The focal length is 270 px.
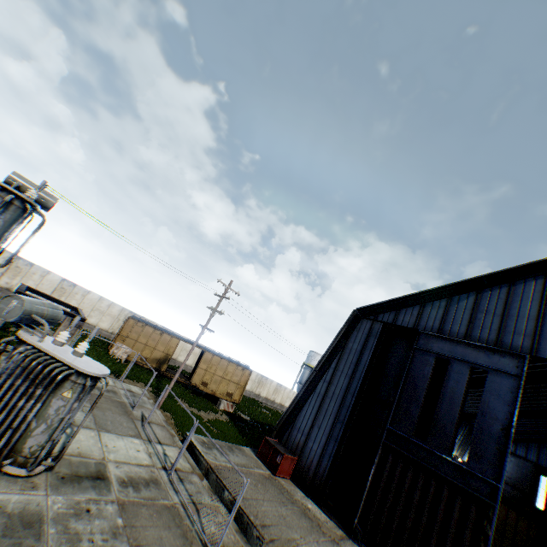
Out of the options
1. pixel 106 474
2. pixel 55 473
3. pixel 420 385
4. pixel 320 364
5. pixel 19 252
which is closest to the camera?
pixel 55 473

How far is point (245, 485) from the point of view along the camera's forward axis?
835 cm

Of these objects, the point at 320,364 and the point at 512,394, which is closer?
the point at 512,394

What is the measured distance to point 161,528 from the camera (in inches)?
316

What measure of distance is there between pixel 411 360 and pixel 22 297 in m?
17.1

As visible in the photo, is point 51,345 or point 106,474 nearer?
point 51,345

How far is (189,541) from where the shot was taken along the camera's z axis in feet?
26.6

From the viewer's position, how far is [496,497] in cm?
1051

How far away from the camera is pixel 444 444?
485 inches

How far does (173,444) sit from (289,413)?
25.0ft

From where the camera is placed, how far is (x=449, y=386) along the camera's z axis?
1335 cm

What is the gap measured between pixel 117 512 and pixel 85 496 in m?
1.02

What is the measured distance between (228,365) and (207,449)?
43.5ft

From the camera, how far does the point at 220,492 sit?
11.2m

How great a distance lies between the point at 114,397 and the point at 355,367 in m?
14.2

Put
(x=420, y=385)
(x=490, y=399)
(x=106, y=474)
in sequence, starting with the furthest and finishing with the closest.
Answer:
(x=420, y=385), (x=490, y=399), (x=106, y=474)

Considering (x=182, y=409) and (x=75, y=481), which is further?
(x=182, y=409)

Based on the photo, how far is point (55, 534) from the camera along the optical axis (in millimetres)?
6258

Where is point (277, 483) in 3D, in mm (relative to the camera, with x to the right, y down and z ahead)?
(199, 10843, 14133)

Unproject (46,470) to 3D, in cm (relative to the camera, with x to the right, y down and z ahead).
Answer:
(-655, 569, 790)

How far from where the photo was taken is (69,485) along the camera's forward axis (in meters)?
7.82

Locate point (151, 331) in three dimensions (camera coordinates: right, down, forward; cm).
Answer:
(-1130, 535, 2538)

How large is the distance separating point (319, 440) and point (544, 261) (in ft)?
49.9
